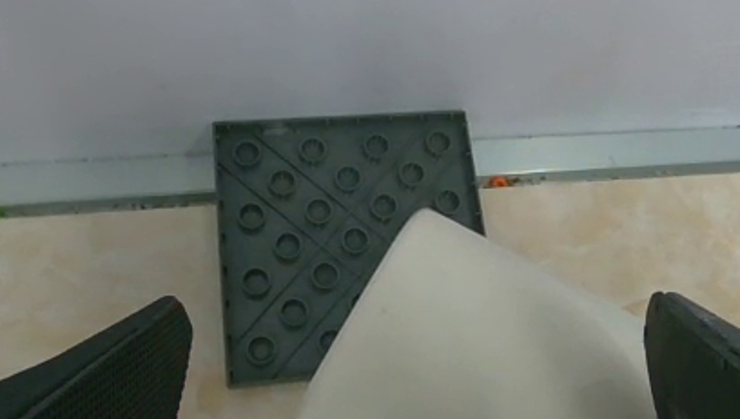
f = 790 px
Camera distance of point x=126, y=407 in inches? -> 4.6 inches.
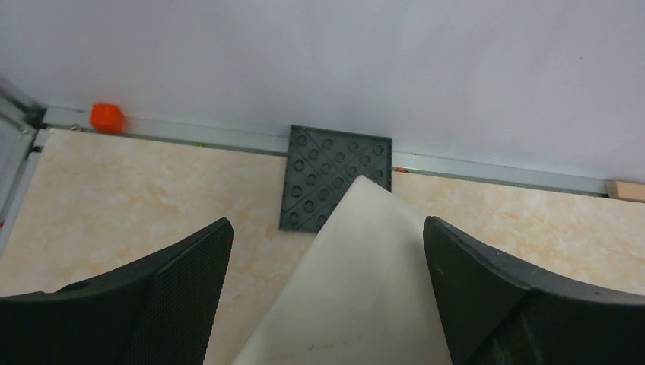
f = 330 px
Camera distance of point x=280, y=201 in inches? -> 15.0 inches.
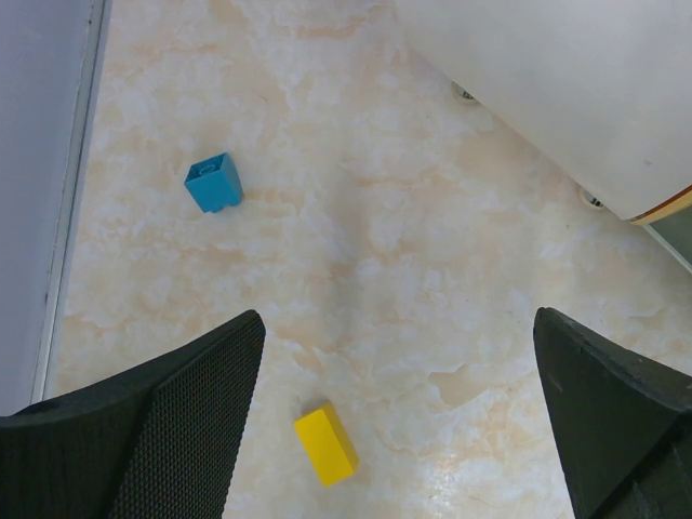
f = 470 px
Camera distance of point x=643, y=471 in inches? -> 3.0 inches.
